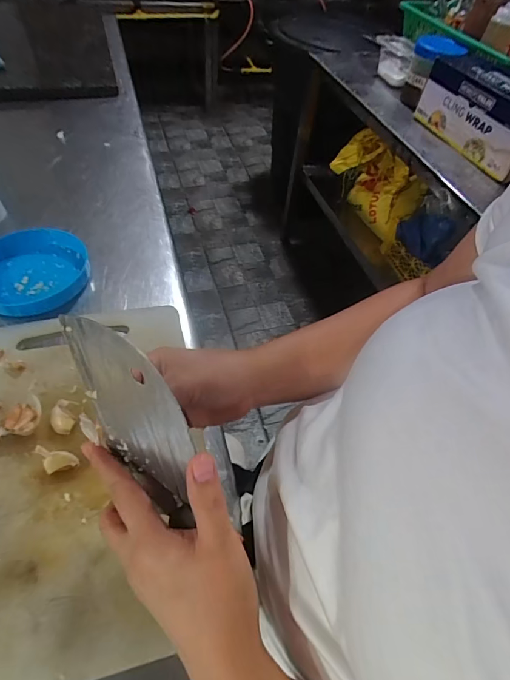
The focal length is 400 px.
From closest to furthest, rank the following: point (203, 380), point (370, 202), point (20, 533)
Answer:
1. point (203, 380)
2. point (20, 533)
3. point (370, 202)

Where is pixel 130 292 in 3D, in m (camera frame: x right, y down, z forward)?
(-0.169, -0.064, 0.546)

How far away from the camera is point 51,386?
0.422 m

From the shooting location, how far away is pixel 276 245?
212.7cm

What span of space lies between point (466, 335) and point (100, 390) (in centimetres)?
20.9

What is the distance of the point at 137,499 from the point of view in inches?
9.72

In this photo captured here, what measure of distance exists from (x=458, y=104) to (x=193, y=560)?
121.4 cm

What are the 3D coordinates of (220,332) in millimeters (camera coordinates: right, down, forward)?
(-146, -34, 1711)

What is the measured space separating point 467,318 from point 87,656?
1.105 feet

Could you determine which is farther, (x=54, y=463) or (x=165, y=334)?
(x=165, y=334)

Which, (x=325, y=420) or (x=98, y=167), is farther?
(x=98, y=167)

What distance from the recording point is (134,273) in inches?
22.02

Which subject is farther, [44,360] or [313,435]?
[44,360]

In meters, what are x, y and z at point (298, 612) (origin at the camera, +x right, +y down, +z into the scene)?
(0.025, 0.160, 0.238)

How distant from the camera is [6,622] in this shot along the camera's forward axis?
11.72 inches

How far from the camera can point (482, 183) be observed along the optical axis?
3.198 ft

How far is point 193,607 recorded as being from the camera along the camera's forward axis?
0.703 ft

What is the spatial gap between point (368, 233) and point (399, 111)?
16.07 inches

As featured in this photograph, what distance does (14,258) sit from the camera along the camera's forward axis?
1.791 feet

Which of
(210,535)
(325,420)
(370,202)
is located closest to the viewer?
(210,535)

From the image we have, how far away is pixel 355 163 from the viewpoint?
137.6cm

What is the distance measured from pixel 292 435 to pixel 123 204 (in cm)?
51.9

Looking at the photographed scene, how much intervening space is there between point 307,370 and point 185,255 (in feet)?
5.658
